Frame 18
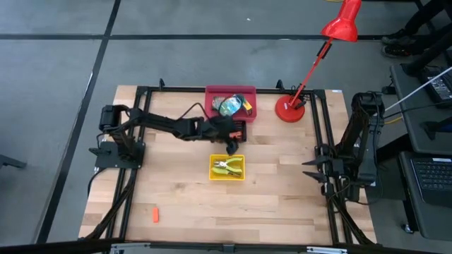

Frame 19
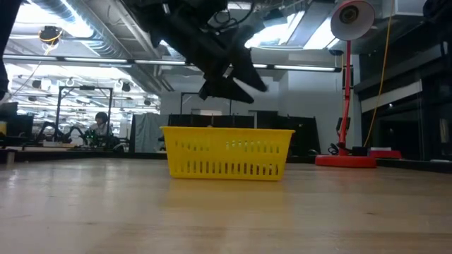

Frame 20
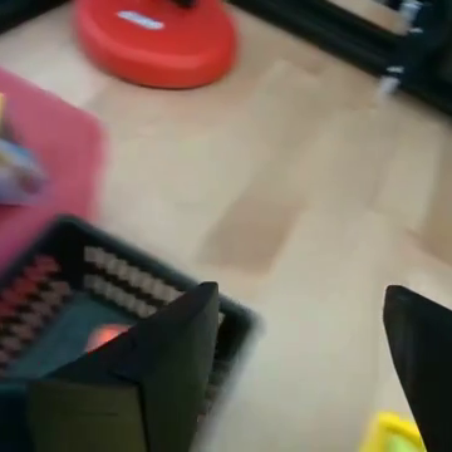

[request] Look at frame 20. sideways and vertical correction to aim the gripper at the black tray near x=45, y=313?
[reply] Left 12.5 cm, down 5.9 cm
